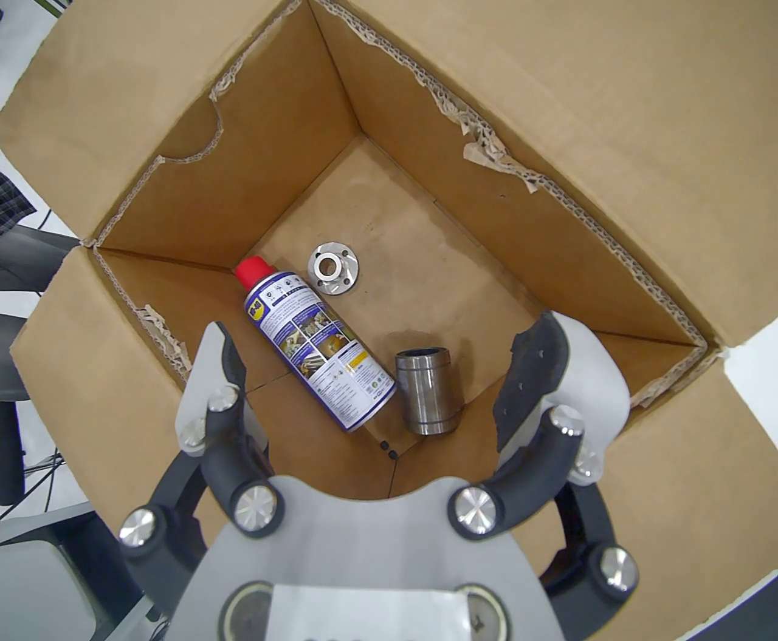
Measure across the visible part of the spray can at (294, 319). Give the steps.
Real size ≈ 19.6 cm
Edge pixels: (243, 260), (375, 412)
Size in pixels = √((375 - 243)² + (412 - 260)²) = 201 px
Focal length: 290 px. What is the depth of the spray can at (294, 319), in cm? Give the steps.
Depth = focal length · real size / size in pixels = 290 · 19.6 / 201 = 28.3 cm
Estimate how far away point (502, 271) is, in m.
0.281
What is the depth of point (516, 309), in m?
0.280
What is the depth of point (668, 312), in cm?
12.9
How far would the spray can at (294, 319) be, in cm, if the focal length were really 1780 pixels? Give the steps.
Depth = focal length · real size / size in pixels = 1780 · 19.6 / 201 = 173.6 cm
